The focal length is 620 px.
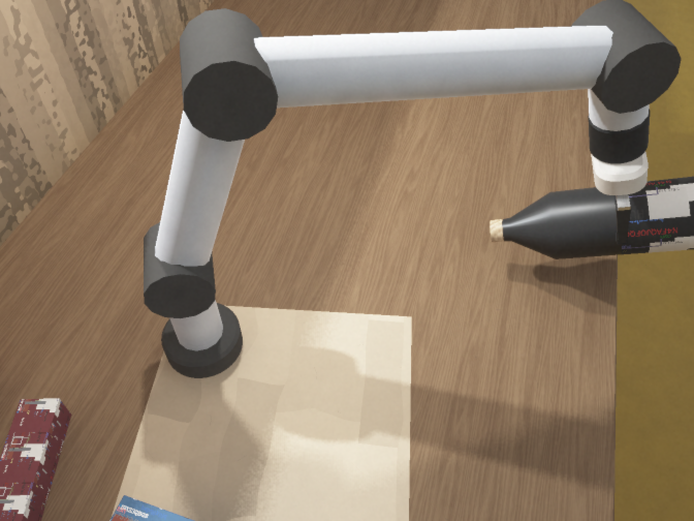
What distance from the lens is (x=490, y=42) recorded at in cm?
54.3

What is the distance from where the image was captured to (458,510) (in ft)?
2.179

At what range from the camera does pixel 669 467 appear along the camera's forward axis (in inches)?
61.21

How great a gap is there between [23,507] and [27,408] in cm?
11.5

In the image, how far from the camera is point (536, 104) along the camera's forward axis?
1.131m

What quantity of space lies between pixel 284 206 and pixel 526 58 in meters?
0.499

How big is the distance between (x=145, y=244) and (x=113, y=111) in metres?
0.669

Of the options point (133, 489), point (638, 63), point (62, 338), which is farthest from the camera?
point (62, 338)

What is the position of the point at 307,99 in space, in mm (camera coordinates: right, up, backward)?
(-34, 136, -521)

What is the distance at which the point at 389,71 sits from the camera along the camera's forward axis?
522 mm

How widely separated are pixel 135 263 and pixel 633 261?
64.86 inches

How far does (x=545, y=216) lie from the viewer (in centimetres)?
77.4

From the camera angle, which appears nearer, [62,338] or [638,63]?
[638,63]

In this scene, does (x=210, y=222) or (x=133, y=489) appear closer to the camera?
(x=210, y=222)

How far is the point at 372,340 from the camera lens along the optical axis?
0.804 m

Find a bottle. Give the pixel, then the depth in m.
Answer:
[653, 217], 0.729 m

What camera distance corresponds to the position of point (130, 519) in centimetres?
58.3

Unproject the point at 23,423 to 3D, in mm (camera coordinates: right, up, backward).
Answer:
(-364, -183, -687)
